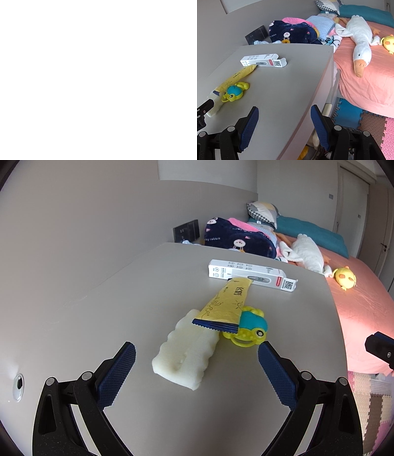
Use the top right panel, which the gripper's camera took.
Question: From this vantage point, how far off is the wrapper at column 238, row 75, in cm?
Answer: 25.1 cm.

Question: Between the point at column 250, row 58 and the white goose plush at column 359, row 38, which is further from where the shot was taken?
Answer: The white goose plush at column 359, row 38.

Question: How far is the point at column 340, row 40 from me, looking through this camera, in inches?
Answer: 30.9 in.

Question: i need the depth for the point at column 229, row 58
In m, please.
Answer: 0.448 m.

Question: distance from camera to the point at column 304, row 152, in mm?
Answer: 692 mm.

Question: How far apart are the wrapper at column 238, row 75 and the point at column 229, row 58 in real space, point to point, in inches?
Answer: 11.1 in.

